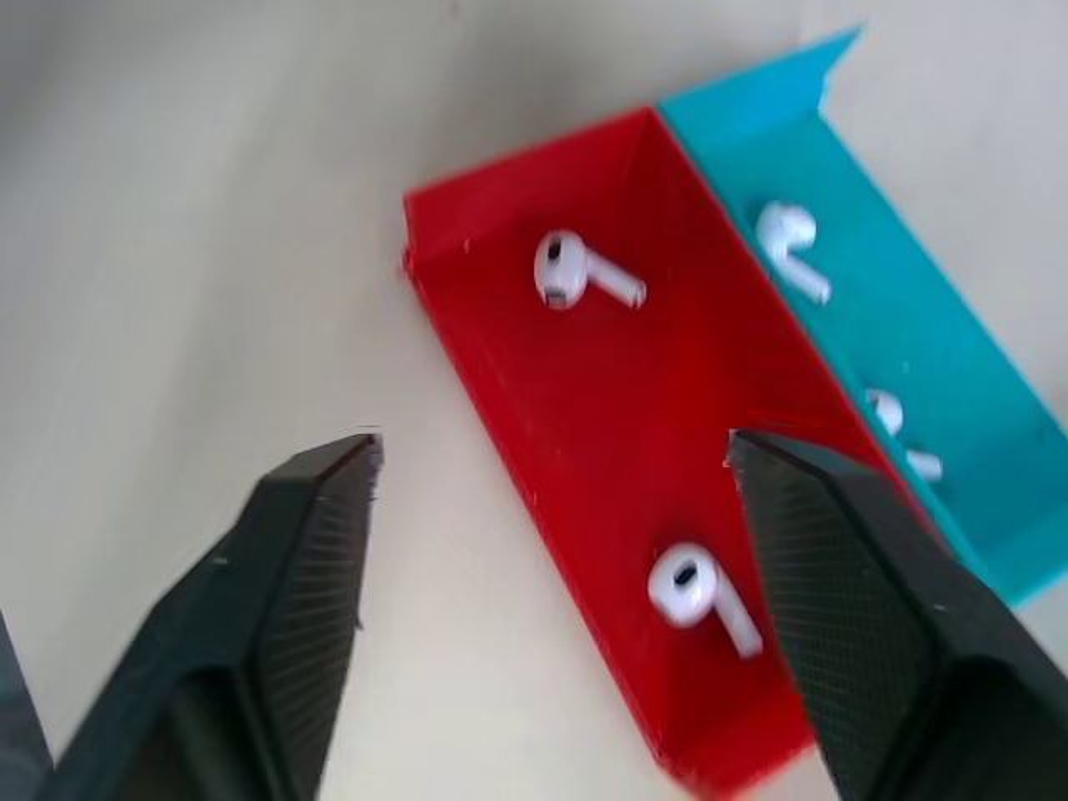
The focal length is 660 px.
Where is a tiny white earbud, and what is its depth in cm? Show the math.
Location: (691, 584)
Edges: (683, 626), (731, 586)
Apparent span = √((731 - 683)² + (626 - 586)²) = 62 px
Actual span ≈ 1.6 cm
Depth = focal length × actual span / apparent span = 660 × 1.6 / 62 = 17.0 cm
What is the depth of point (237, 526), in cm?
7.1
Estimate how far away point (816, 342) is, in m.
0.16
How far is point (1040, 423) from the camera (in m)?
0.20
